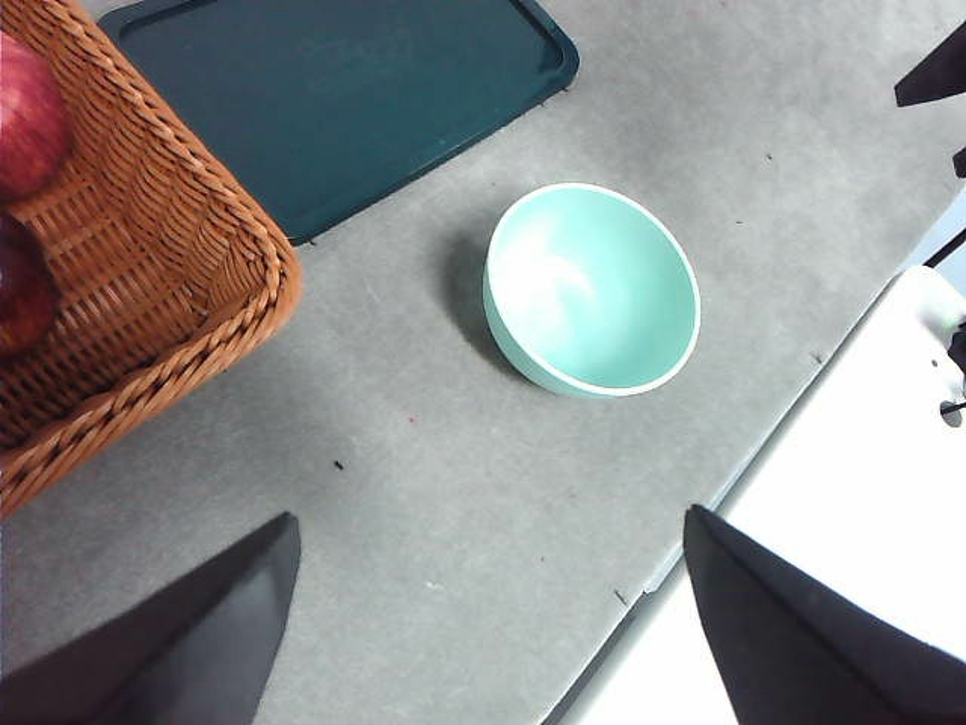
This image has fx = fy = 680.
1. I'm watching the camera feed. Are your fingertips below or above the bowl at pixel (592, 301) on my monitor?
Below
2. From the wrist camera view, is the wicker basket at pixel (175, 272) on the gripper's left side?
Yes
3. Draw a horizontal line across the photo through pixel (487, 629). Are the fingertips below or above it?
Above
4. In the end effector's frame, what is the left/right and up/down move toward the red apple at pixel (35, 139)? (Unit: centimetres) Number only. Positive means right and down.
(-18.9, -5.8)
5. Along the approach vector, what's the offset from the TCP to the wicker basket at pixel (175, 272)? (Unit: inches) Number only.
8.6
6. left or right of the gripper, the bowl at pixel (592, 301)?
right
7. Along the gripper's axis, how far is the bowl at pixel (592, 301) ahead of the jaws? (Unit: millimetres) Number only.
298
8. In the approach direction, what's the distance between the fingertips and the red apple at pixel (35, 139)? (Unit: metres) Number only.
0.190
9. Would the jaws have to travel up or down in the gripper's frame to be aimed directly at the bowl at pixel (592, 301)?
down
